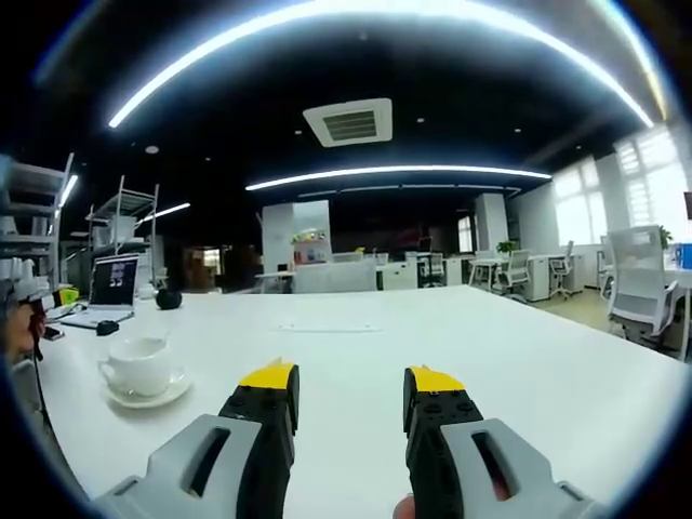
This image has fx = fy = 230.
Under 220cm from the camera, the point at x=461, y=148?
No
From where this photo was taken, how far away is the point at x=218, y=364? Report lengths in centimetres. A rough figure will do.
33cm
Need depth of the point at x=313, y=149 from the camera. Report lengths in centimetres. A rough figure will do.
307cm
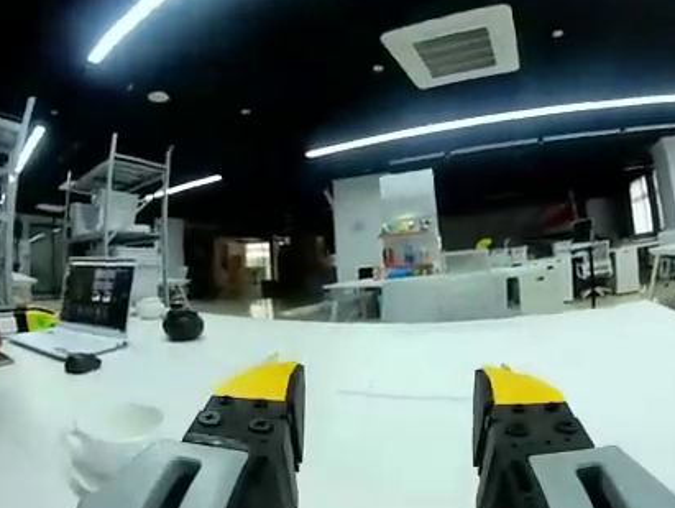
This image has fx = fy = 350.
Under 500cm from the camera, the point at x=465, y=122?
Yes
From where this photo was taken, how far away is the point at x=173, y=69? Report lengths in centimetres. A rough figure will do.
251cm
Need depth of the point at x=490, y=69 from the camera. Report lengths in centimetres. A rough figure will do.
236cm
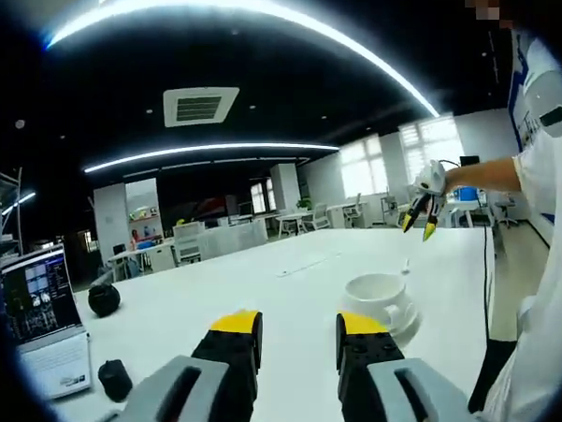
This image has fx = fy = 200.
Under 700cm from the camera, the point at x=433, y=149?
Yes
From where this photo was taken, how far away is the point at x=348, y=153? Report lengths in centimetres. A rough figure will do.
516cm
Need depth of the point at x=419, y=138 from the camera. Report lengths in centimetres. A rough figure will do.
327cm
